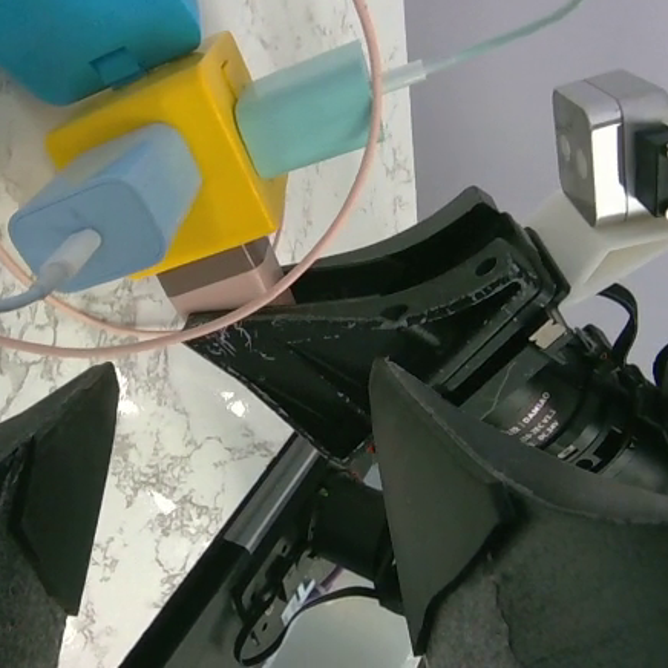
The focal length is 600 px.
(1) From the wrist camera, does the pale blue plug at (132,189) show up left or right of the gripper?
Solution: left
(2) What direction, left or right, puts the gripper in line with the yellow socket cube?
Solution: left
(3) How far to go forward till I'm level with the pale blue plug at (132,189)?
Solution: 3.7 cm
